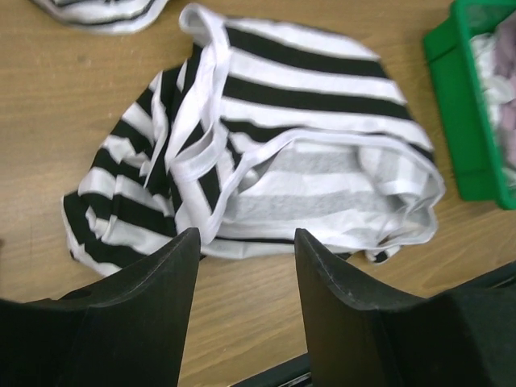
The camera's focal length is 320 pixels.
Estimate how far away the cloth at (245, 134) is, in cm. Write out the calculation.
Actual span ≈ 28.5 cm
Endpoints: (105, 141), (420, 126)
Apparent span = sqrt((420 - 105)^2 + (141 - 126)^2) = 315 px
Depth = focal length * actual span / apparent span = 320 * 28.5 / 315 = 29.0 cm
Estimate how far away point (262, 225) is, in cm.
24.1
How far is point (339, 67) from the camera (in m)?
0.291
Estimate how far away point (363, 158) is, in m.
0.283
